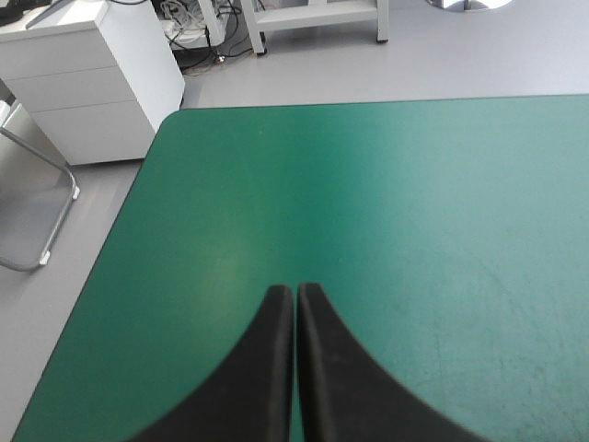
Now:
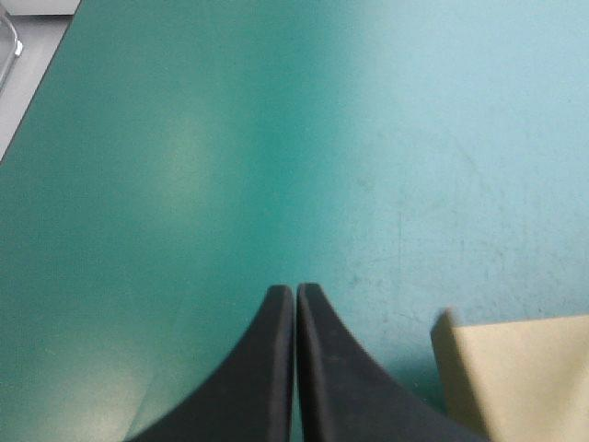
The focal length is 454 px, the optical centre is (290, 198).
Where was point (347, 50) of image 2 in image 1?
[370, 185]
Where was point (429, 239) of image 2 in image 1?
[468, 359]
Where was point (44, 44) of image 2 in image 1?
[98, 186]
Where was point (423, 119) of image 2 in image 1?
[446, 242]
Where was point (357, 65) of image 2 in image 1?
[380, 198]
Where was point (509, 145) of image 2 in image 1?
[531, 262]
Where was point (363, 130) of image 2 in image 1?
[393, 256]
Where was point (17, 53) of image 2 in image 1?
[75, 197]
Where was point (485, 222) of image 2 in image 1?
[520, 338]
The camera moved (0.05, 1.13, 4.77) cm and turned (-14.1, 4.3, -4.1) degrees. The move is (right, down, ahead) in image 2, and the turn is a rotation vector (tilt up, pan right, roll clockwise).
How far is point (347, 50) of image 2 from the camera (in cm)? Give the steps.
Same point in image 1: (370, 185)
Lens distortion: small
With the camera's turn undone = (370, 185) rotated by (14.1, -4.3, 4.1) degrees = (342, 76)
Shift in y = 76 - 50 = 26 px
Pixels from centre = 76 - 198 = -122 px
Depth = (focal length · move down - pixels from centre · move ahead) / shift = (454 · 1.13 - (-122) · 4.77) / 26 = (513.02 - (-581.94)) / 26 = 1094.96 / 26 = 42.1 cm
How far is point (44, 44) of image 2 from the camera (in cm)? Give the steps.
Same point in image 1: (98, 186)
Lens distortion: small
With the camera's turn undone = (98, 186) rotated by (14.1, -4.3, 4.1) degrees = (53, 52)
Shift in x = 53 - 44 = 9 px, too small to triangulate
Depth by eye ≈ 150.9 cm
